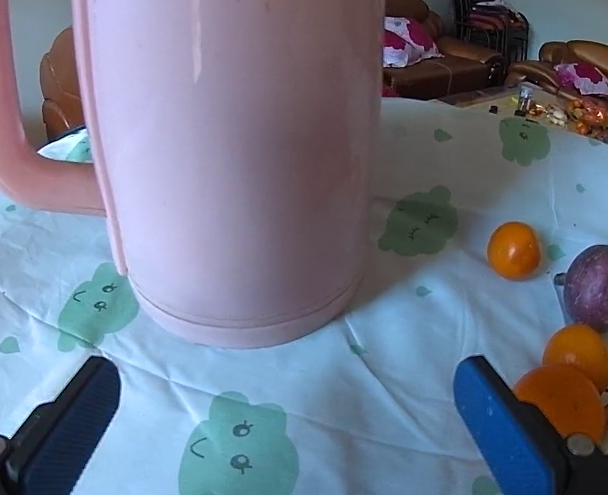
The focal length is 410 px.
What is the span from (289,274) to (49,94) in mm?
1855

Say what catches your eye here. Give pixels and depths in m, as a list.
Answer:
- pink kettle (231, 70): 0.124 m

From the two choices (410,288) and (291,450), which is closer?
(291,450)

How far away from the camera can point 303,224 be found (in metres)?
0.165

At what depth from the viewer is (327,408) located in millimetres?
160

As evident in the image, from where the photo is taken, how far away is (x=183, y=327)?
184 millimetres

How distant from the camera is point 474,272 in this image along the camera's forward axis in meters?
0.229

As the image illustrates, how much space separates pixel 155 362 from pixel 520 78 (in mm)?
3544

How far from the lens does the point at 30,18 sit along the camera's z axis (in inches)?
56.81

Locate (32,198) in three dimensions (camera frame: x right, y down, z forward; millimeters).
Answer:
(-124, -22, 154)

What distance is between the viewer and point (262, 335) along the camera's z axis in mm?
182

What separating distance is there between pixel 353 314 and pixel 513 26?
411.7 cm

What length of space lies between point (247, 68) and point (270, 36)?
0.53 inches

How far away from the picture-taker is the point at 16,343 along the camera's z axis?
167 millimetres

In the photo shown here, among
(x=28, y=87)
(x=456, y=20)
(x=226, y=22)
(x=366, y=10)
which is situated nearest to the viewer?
(x=226, y=22)

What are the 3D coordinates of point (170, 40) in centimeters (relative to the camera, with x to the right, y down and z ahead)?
(-4.3, -6.8, 11.5)

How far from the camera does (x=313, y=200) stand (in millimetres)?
163

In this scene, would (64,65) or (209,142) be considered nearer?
(209,142)
